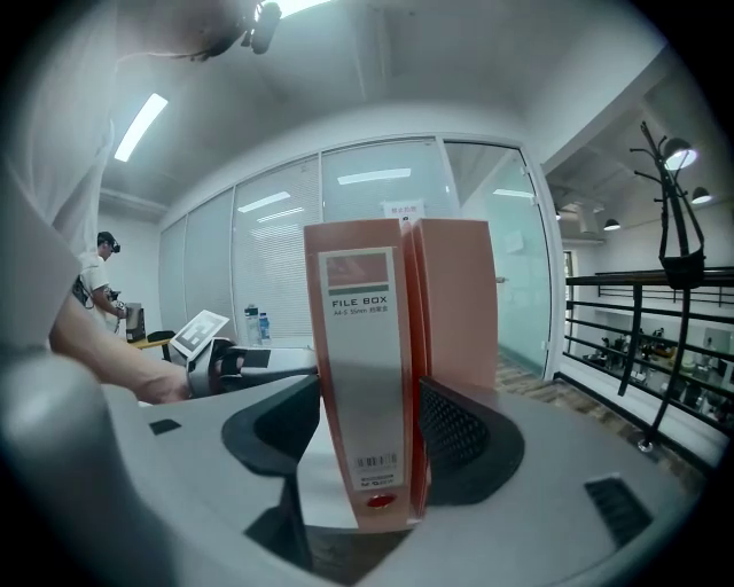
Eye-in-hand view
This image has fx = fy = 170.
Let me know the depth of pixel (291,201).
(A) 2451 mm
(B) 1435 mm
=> B
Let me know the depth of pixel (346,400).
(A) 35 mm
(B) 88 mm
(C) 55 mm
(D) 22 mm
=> B
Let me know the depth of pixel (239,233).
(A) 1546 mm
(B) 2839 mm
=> A
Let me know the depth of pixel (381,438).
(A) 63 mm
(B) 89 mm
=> B
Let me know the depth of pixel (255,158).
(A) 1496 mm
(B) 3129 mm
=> A
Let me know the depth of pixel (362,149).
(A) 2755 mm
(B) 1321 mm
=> B
